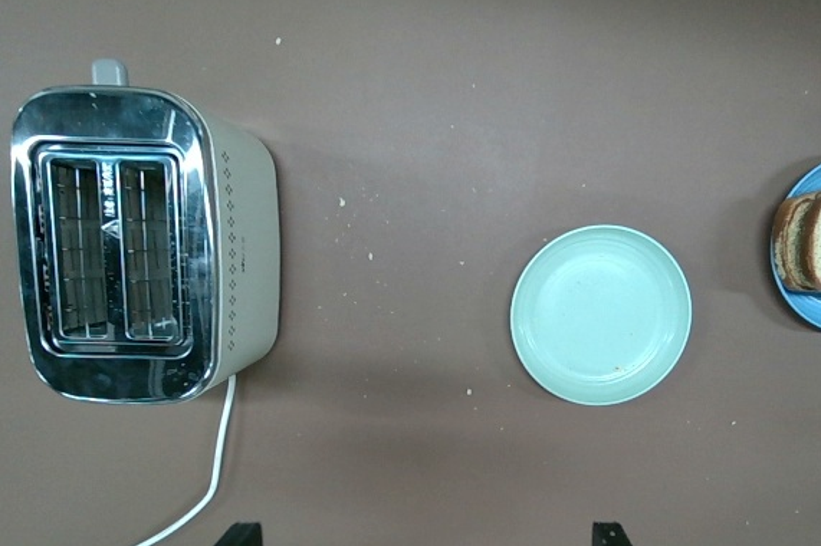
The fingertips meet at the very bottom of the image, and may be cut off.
Operator: What lateral offset do the fingertips have to make up to be aligned with the toaster seen at column 145, row 199? A rough figure will do. Write numbers in words.
Robot: Left: two hundred forty-eight millimetres.
Operator: find the forward offset of the toaster seen at column 145, row 199 from the fingertips along the approach axis
A rough figure will do. Write numbers in words.
Robot: Two hundred ninety-five millimetres.
